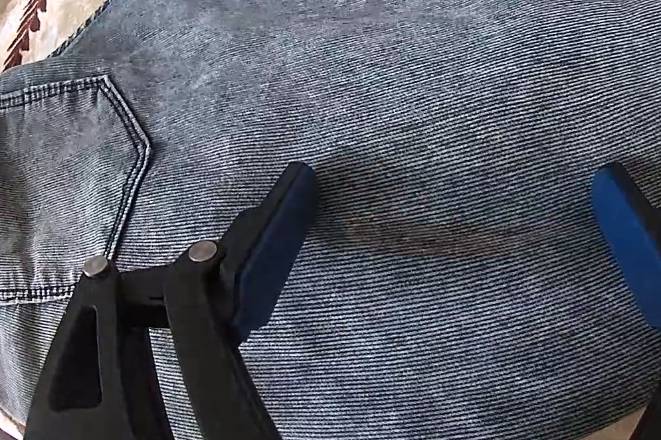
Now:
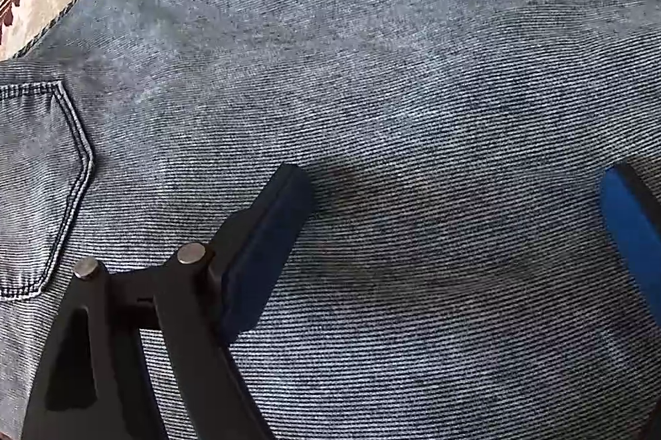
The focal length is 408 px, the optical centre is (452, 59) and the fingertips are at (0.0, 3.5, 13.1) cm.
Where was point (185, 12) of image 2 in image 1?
[234, 0]
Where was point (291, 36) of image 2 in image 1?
[348, 14]
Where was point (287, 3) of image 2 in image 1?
out of view
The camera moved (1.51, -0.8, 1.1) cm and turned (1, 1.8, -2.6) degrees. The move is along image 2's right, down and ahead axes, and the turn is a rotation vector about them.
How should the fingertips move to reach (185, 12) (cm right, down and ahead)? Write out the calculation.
Match in image 1: (234, 0)
Lens distortion: too large to triangulate
Depth: about 14.3 cm
Right of the camera: about -11.2 cm
Down from the camera: about -2.0 cm
Offset = (right, down, depth) - fingertips = (-11.2, -2.0, 14.3) - (0.0, 3.5, 13.1) = (-11.2, -5.5, 1.2) cm
Between the fingers? no
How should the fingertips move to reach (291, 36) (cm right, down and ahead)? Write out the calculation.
Match in image 1: (348, 14)
Lens distortion: too large to triangulate
Depth: about 13.8 cm
Right of the camera: about -5.8 cm
Down from the camera: about -0.8 cm
Offset = (right, down, depth) - fingertips = (-5.8, -0.8, 13.8) - (0.0, 3.5, 13.1) = (-5.8, -4.3, 0.7) cm
Between the fingers? no
